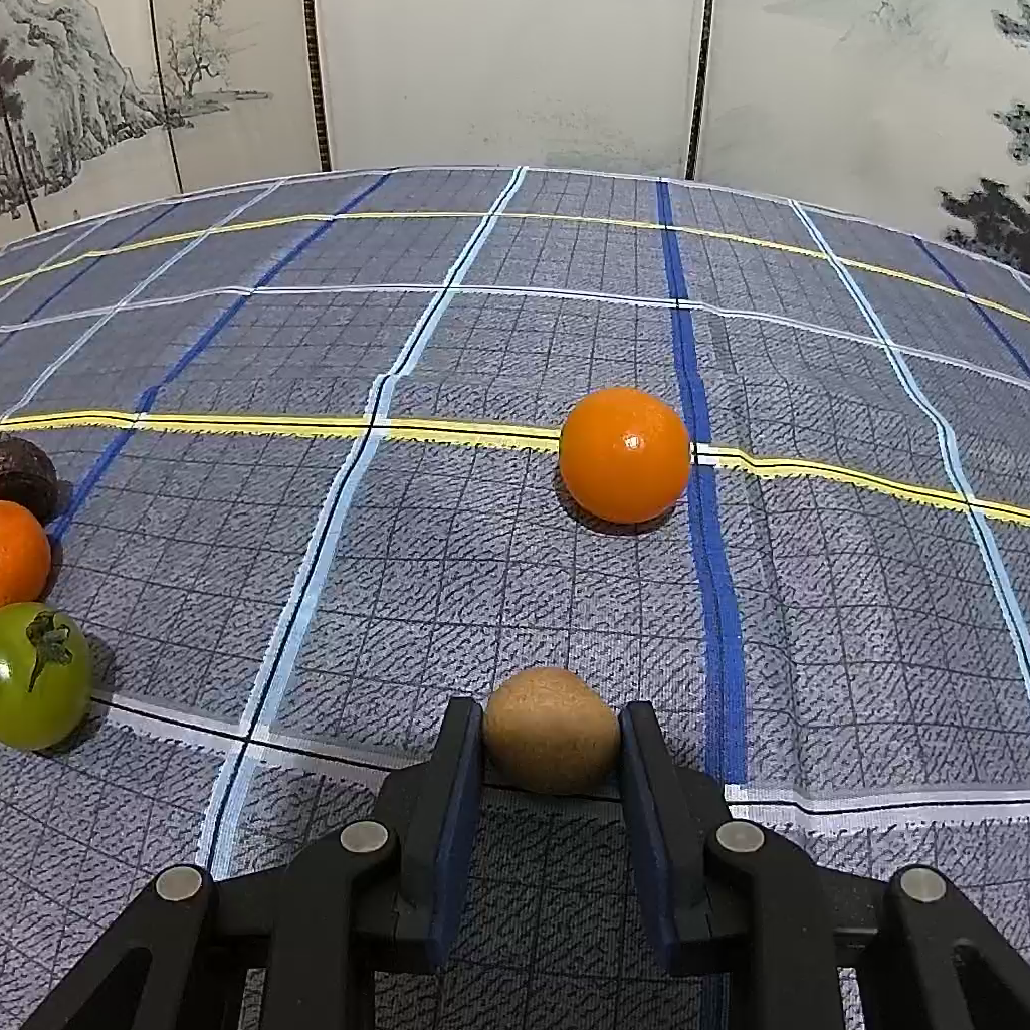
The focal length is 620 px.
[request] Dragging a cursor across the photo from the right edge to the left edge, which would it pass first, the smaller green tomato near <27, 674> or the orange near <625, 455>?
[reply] the orange
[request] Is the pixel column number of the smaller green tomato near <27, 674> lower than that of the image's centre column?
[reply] yes
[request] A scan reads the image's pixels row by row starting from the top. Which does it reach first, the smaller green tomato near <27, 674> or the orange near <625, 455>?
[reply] the orange
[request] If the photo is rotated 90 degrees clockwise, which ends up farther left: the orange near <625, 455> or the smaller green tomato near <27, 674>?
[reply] the smaller green tomato
